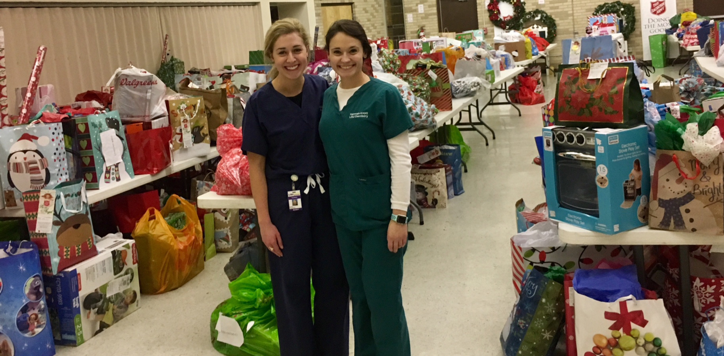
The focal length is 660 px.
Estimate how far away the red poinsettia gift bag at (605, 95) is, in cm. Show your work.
Edge pixels: (554, 98), (642, 98)
True size ~ 29.4 cm
Apparent size = 642 - 554 = 88 px
Distance from the camera = focal length * true size / apparent size = 660 * 29.4 / 88 = 220.5 cm
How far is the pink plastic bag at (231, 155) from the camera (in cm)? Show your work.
Edge pixels: (231, 124), (231, 195)
True size ~ 32.2 cm
Apparent size = 195 - 124 = 71 px
Distance from the camera = focal length * true size / apparent size = 660 * 32.2 / 71 = 299.3 cm
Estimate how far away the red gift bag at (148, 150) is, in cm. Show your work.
Edge pixels: (150, 129), (150, 174)
True size ~ 26.1 cm
Apparent size = 174 - 129 = 45 px
Distance from the camera = focal length * true size / apparent size = 660 * 26.1 / 45 = 382.8 cm
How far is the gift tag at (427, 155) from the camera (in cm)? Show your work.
Edge pixels: (417, 161), (440, 150)
True size ~ 20.4 cm
Apparent size = sqrt((440 - 417)**2 + (161 - 150)**2) = 25 px
Distance from the camera = focal length * true size / apparent size = 660 * 20.4 / 25 = 538.6 cm
